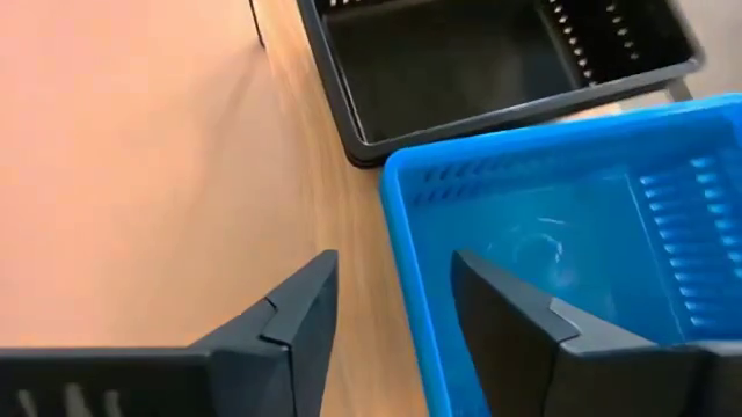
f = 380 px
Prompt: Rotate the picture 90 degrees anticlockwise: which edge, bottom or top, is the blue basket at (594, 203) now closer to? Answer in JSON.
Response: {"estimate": "top"}

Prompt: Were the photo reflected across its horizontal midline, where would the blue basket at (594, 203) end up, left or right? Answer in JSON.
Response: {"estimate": "right"}

